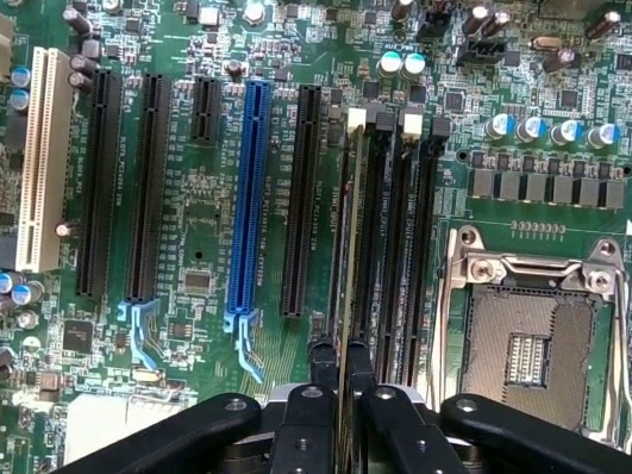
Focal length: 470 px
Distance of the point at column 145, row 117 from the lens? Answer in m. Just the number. 0.178
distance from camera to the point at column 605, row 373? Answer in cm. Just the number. 19.2
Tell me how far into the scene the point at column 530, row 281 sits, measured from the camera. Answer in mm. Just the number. 189
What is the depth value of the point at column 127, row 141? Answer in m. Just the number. 0.187
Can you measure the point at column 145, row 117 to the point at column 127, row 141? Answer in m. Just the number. 0.016
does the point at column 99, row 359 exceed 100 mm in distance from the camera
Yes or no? Yes
